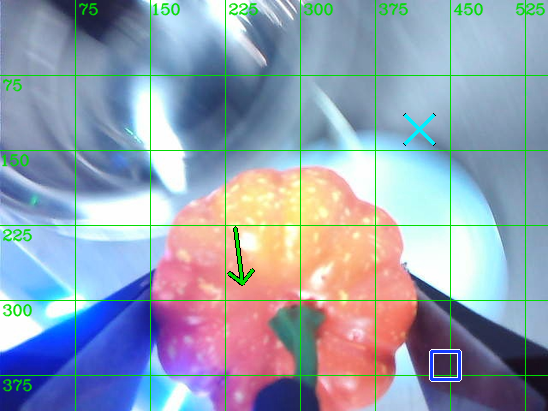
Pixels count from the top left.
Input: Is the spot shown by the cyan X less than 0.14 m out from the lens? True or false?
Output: false
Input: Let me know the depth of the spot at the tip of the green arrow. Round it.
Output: about 0.10 m
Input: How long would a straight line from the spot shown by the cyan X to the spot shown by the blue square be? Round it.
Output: about 0.25 m
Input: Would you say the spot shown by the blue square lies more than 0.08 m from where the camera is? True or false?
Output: true
